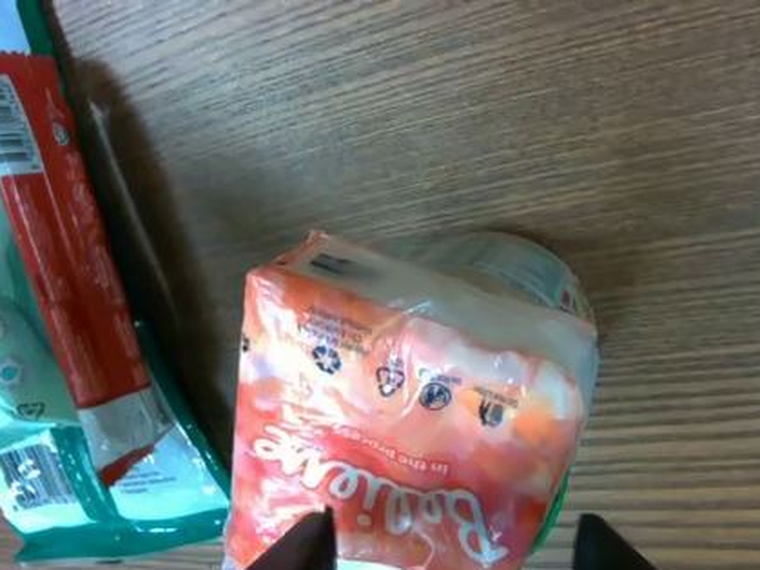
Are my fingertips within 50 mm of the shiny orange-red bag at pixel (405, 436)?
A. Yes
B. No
A

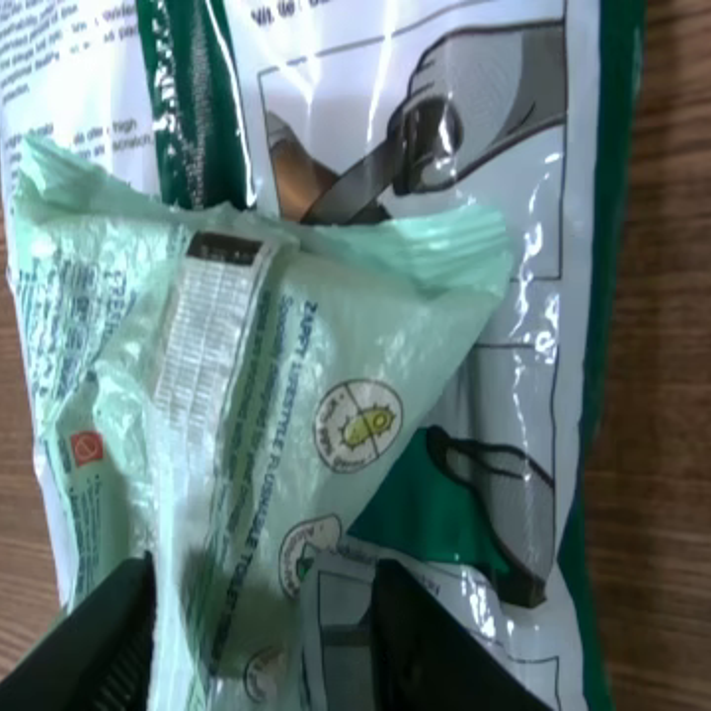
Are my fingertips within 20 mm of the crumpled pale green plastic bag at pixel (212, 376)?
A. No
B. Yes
A

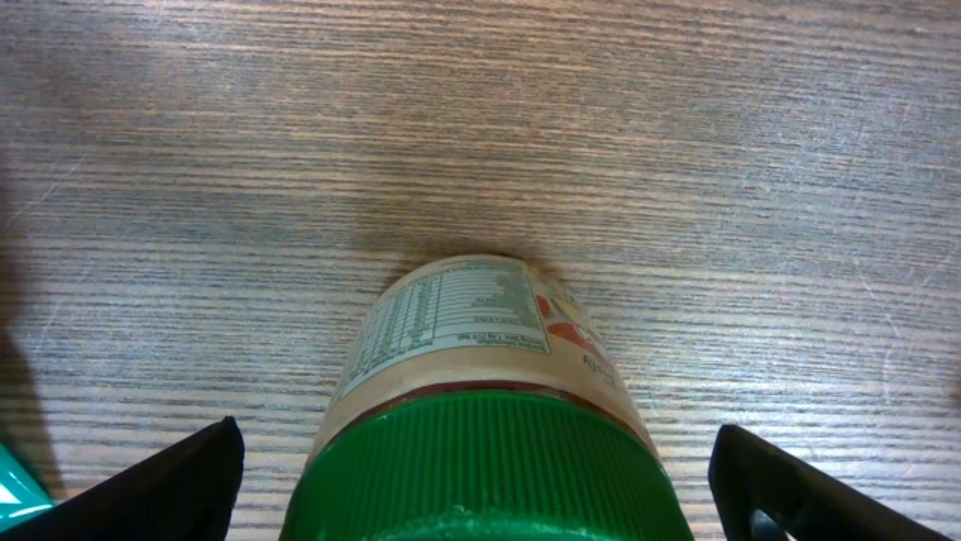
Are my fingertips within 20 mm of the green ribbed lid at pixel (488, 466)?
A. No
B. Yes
A

